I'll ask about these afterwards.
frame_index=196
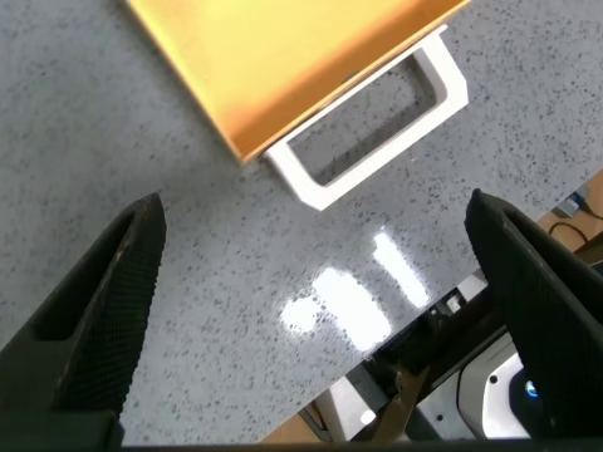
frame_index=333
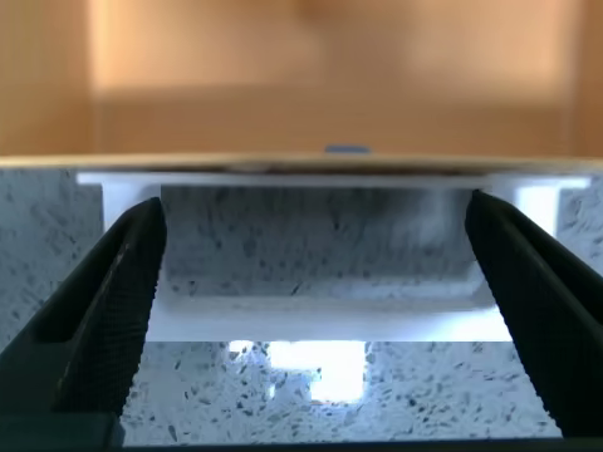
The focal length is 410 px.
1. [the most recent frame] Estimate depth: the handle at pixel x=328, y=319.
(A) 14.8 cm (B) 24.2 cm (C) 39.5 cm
(A)
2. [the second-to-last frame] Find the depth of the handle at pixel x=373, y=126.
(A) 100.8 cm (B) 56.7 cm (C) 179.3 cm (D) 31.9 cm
(D)
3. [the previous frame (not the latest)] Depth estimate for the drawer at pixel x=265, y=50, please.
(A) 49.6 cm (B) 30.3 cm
(B)
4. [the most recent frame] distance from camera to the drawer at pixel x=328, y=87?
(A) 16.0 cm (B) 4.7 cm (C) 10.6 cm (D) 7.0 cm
(A)
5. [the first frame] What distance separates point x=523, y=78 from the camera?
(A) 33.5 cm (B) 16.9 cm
(A)
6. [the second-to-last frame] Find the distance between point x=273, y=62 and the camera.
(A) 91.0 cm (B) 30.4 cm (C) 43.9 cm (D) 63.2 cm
(B)
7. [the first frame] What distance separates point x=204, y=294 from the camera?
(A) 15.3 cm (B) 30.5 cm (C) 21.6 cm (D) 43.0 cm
(B)
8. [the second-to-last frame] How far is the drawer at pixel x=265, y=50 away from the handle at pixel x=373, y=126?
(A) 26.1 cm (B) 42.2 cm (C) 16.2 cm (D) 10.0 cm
(D)
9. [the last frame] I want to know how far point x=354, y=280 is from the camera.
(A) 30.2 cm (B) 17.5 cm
(B)
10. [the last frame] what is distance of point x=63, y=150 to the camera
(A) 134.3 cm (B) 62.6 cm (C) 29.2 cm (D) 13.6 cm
(D)
